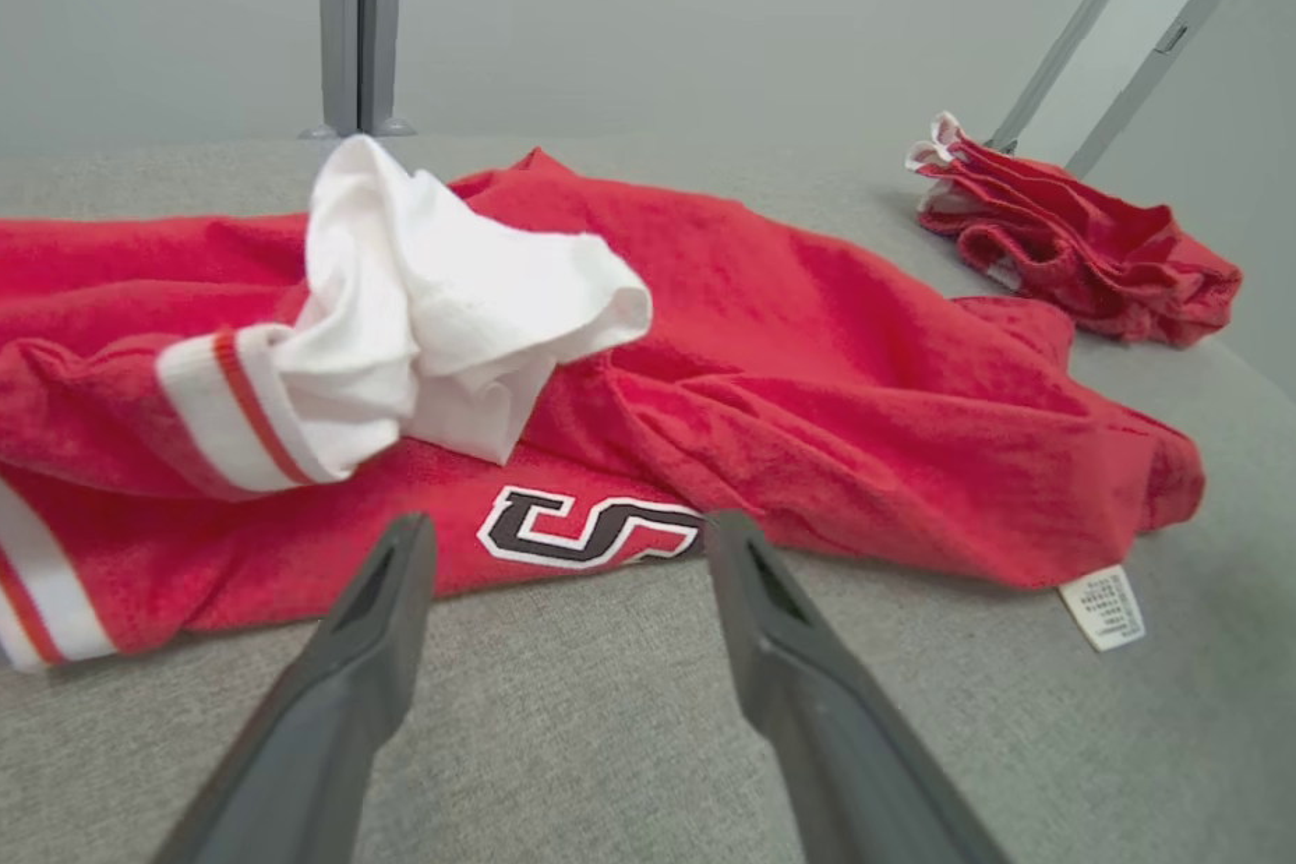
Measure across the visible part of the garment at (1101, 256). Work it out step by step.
Actual size ≈ 17.7 cm
Edges: (935, 186), (1229, 311)
Size in the image = √((1229 - 935)² + (311 - 186)²) = 319 px
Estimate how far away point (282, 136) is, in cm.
55.9
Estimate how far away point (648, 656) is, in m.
0.172
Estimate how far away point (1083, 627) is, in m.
0.221
